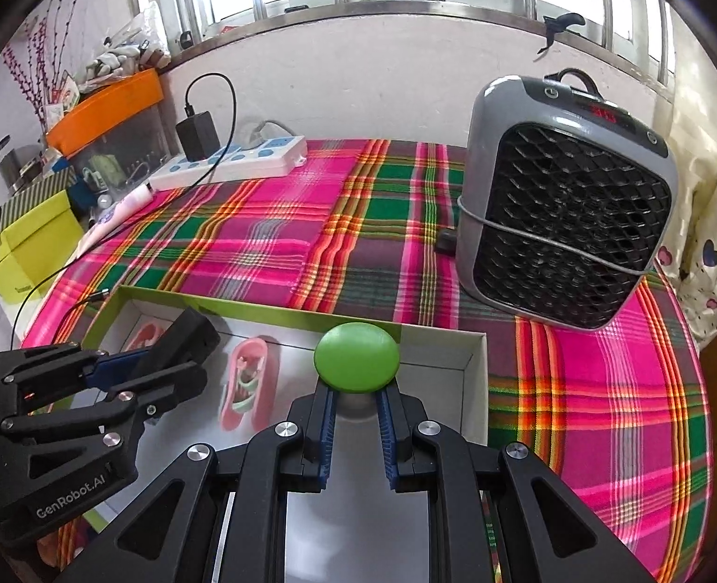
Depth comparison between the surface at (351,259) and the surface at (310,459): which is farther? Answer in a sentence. Comparing the surface at (310,459) and the surface at (351,259), the more distant object is the surface at (351,259).
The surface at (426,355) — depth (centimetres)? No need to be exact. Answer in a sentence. The camera is separated from the surface at (426,355) by 13 cm.
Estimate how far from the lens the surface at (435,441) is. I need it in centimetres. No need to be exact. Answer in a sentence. The z-distance from the camera to the surface at (435,441) is 7 cm.
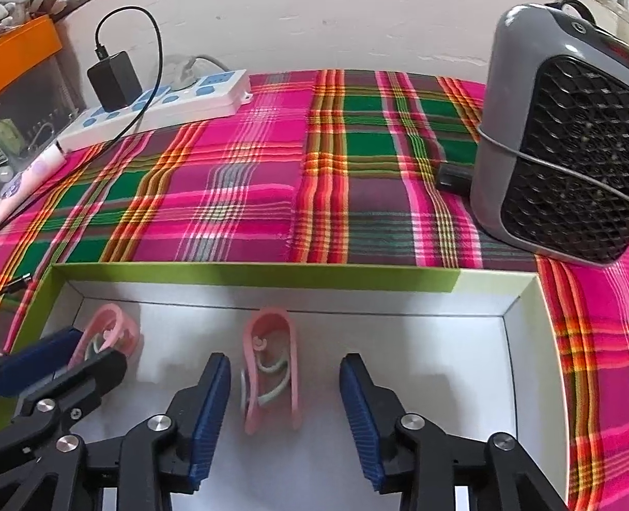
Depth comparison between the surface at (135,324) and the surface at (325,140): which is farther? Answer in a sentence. Comparing the surface at (325,140) and the surface at (135,324), the more distant object is the surface at (325,140).
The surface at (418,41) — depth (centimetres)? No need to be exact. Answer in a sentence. The camera is separated from the surface at (418,41) by 35 cm.
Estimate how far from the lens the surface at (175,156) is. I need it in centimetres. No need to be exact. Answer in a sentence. The z-distance from the camera to the surface at (175,156) is 24 cm.
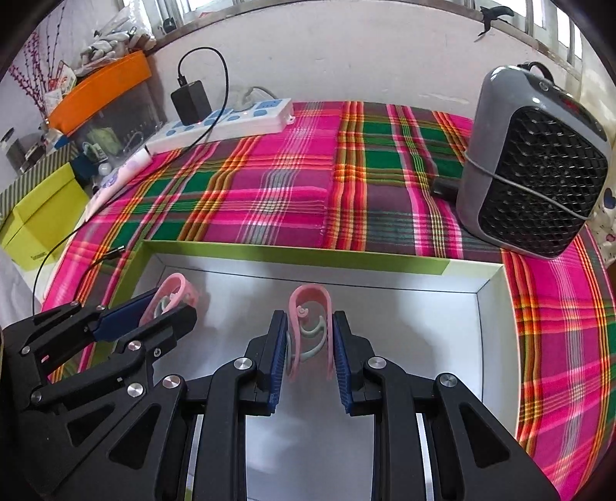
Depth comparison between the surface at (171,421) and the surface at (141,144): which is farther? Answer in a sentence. Comparing the surface at (141,144) and the surface at (171,421), the more distant object is the surface at (141,144).
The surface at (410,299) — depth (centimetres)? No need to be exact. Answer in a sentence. The camera is separated from the surface at (410,299) by 13 cm.
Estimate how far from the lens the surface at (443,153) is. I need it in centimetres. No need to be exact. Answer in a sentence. The z-distance from the camera to the surface at (443,153) is 22 cm.
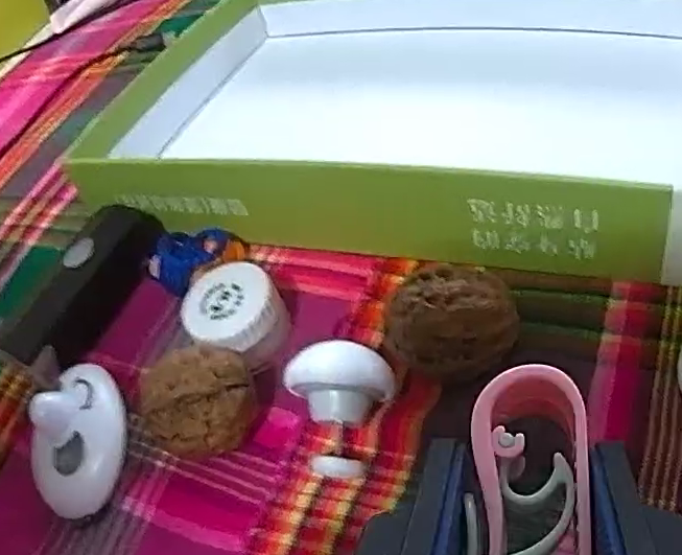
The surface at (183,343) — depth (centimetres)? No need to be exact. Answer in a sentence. The camera is separated from the surface at (183,343) by 19 cm.
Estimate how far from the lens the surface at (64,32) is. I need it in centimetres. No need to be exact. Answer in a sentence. The z-distance from the camera to the surface at (64,32) is 46 cm.
